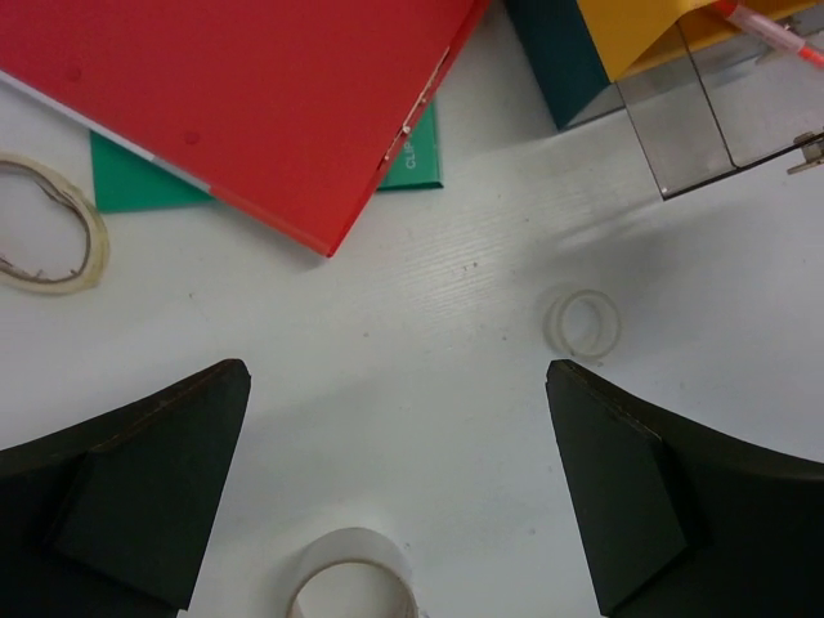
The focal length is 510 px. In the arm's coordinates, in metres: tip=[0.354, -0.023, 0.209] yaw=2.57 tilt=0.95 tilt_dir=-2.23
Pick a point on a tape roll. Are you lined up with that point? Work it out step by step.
Tape roll: at (350, 546)
Where the gripper would land if it went straight down: (375, 357)
Error right in the image ≈ -0.018 m
Error up in the image ≈ -0.122 m
Image right, in the arm's axes = (cos(yaw), sin(yaw)) = (cos(2.57), sin(2.57)) = (-0.841, 0.541)
Image up, in the arm's axes = (-sin(yaw), cos(yaw)) = (-0.541, -0.841)
Move = error right × image right + error up × image up = -0.018 × (-0.841, 0.541) + (-0.122) × (-0.541, -0.841) = (0.081, 0.093) m
Target = tip + move = (0.354, -0.023) + (0.081, 0.093) = (0.435, 0.070) m
Length of the move = √(0.081² + 0.093²) = 0.123 m
Lined up (within 0.02 m)? 0.123 ≥ 0.02, so no
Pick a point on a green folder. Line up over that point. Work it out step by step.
Green folder: at (130, 183)
Where the gripper would land if it went straight down: (375, 357)
Error right in the image ≈ -0.166 m
Error up in the image ≈ 0.119 m
Image right, in the arm's axes = (cos(yaw), sin(yaw)) = (cos(2.57), sin(2.57)) = (-0.841, 0.541)
Image up, in the arm's axes = (-sin(yaw), cos(yaw)) = (-0.541, -0.841)
Move = error right × image right + error up × image up = -0.166 × (-0.841, 0.541) + 0.119 × (-0.541, -0.841) = (0.075, -0.190) m
Target = tip + move = (0.354, -0.023) + (0.075, -0.190) = (0.429, -0.213) m
Length of the move = √(0.075² + (-0.190)²) = 0.204 m
Already lined up (within 0.02 m)? 0.204 ≥ 0.02, so no
